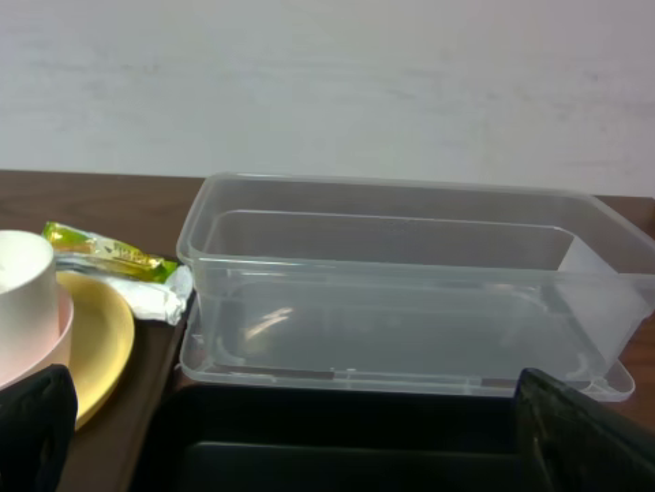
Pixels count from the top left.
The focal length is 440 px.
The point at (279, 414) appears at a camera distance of 10.9 inches.
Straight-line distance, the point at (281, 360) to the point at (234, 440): 2.4 inches.
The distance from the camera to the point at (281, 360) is 12.0 inches.
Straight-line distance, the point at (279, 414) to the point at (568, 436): 8.8 inches.
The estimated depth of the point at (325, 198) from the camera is 14.4 inches.
